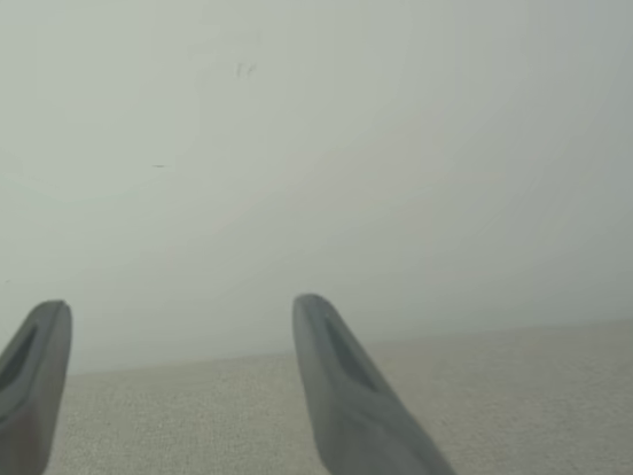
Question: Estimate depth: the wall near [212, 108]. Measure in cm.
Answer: 61.7 cm

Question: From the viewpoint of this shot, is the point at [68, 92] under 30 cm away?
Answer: no

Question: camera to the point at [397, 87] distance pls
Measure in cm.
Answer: 64.3 cm

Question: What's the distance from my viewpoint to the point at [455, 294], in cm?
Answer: 72.3 cm

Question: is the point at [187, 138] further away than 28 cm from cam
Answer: yes

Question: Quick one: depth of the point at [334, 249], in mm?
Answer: 683 mm

